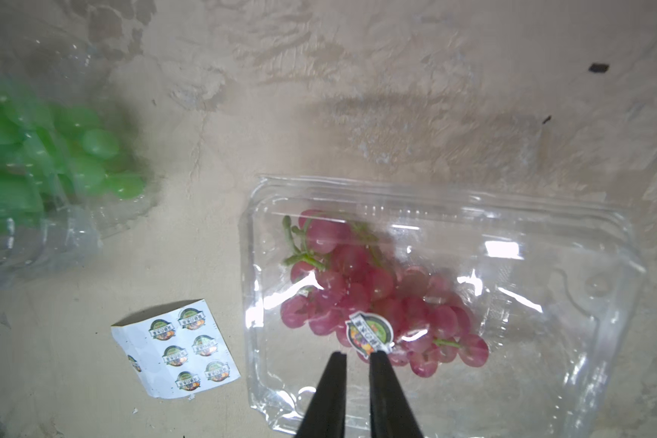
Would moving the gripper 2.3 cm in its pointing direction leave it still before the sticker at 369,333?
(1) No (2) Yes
(2) Yes
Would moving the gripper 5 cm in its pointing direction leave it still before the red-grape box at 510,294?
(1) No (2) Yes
(2) Yes
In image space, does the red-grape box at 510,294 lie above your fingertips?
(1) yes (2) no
(1) yes
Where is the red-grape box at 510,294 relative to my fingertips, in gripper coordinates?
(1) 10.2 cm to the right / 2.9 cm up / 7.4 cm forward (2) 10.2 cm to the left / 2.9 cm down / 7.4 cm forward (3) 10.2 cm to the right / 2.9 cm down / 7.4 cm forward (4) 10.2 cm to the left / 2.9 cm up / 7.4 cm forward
(3) 10.2 cm to the right / 2.9 cm down / 7.4 cm forward
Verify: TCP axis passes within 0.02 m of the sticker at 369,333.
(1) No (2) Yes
(1) No
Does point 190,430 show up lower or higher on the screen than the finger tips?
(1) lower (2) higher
(1) lower
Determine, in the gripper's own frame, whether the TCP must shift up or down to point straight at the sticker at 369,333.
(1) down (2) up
(1) down
